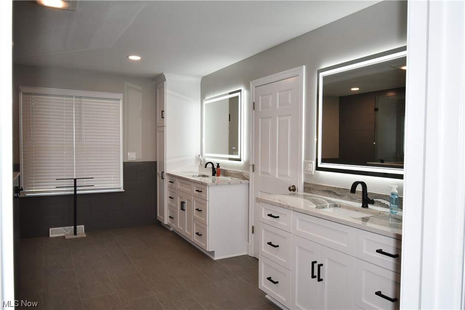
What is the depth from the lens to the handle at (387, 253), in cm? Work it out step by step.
Edge pixels: (375, 250), (398, 257)
Real size parallel to the image plane ≈ 13.0 cm
Size in the image = √((398 − 375)² + (257 − 250)²) = 24 px
Focal length ≈ 320 px
Distance from the camera = focal length × real size / size in the image = 320 × 13.0 / 24 = 173.3 cm
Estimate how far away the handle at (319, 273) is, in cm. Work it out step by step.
Edge pixels: (320, 263), (320, 281)
Real size parallel to the image plane ≈ 12.3 cm
Size in the image = 281 − 263 = 18 px
Distance from the camera = focal length × real size / size in the image = 320 × 12.3 / 18 = 218.7 cm
